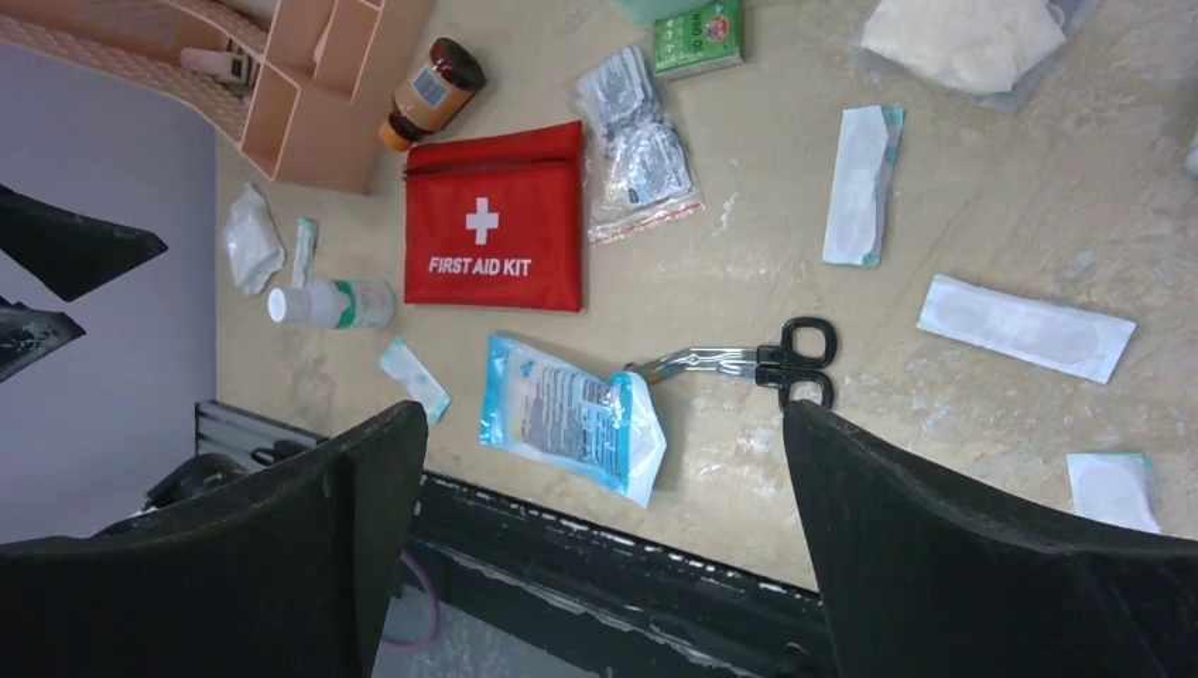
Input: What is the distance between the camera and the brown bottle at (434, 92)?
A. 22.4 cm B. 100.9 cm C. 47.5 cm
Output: C. 47.5 cm
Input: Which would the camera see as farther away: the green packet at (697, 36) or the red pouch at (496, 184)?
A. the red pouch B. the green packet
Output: A. the red pouch
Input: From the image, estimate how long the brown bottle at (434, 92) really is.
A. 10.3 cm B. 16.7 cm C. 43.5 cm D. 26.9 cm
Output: A. 10.3 cm
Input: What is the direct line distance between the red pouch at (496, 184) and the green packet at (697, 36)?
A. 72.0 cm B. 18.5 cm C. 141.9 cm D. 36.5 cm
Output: B. 18.5 cm
